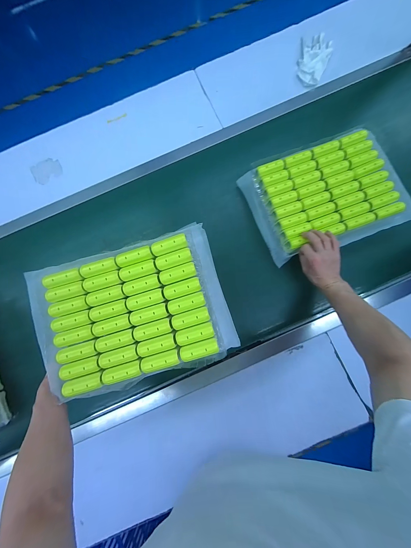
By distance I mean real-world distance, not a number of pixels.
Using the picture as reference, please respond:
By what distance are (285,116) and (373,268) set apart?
53.9 cm

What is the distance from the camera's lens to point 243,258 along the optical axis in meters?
0.672

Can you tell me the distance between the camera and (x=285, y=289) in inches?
24.43

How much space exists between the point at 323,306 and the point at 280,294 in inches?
4.65

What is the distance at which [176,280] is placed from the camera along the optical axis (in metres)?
0.436

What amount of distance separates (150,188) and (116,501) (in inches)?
33.66

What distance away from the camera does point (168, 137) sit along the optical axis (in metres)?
0.693

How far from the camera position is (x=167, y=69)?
1744mm

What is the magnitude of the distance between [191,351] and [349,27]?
1.126 metres

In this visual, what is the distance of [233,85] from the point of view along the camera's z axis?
28.46 inches

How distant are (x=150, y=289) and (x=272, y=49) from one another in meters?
0.927

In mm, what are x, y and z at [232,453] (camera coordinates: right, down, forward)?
(76, 509, 602)

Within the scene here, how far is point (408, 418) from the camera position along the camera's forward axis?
0.828 ft

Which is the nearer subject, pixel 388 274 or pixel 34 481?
pixel 34 481

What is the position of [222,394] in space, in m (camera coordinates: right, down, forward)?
(0.050, 0.350, 0.617)

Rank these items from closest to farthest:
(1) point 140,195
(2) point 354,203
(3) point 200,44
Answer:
(2) point 354,203 → (1) point 140,195 → (3) point 200,44

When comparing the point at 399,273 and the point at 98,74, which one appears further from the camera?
the point at 98,74

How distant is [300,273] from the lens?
1.995 ft

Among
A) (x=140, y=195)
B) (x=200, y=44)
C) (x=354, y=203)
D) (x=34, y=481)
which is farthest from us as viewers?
(x=200, y=44)

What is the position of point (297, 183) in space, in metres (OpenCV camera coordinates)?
(0.251, -0.246, 0.583)

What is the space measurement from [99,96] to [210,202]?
6.231 feet

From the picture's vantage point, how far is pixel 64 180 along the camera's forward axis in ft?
2.309

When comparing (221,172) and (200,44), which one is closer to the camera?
(221,172)
